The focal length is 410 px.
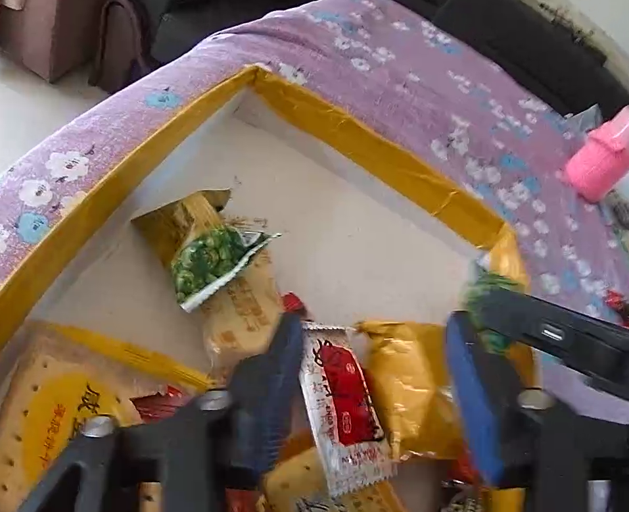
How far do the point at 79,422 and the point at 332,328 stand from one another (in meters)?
0.110

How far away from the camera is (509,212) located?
0.363 meters

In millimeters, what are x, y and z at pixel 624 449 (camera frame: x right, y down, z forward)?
(60, 42, 57)

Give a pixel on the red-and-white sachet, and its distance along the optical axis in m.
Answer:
(346, 411), 0.150 m

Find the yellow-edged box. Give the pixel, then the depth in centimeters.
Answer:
(369, 148), 26.4 centimeters

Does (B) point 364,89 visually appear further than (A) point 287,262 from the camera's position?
Yes

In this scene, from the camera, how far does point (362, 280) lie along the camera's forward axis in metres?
0.233

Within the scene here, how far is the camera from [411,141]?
34.7 centimetres

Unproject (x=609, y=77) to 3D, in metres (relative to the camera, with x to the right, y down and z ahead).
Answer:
(1.170, -0.706, 1.194)

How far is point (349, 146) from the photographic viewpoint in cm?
26.5

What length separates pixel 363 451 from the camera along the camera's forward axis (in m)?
0.147

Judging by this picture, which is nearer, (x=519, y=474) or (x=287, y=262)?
(x=519, y=474)

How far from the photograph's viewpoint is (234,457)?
0.071 m

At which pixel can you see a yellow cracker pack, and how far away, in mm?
(66, 418), 110 mm

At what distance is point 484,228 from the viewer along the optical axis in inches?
10.81

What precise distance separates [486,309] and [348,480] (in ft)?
0.298

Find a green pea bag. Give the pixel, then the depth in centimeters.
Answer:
(211, 260), 15.9 centimeters

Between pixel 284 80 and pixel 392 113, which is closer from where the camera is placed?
pixel 284 80

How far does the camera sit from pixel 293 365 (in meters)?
0.101

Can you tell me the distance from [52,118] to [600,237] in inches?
55.50

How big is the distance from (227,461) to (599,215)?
1.945 ft
